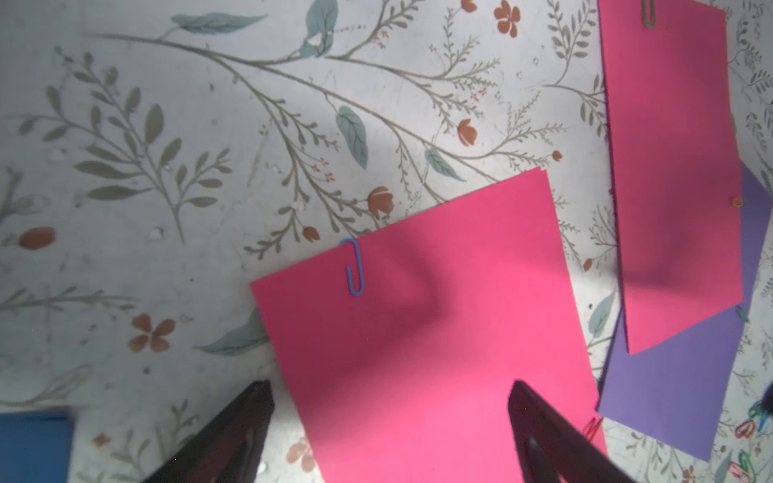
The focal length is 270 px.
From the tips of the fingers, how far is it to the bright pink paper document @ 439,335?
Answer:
0.038 m
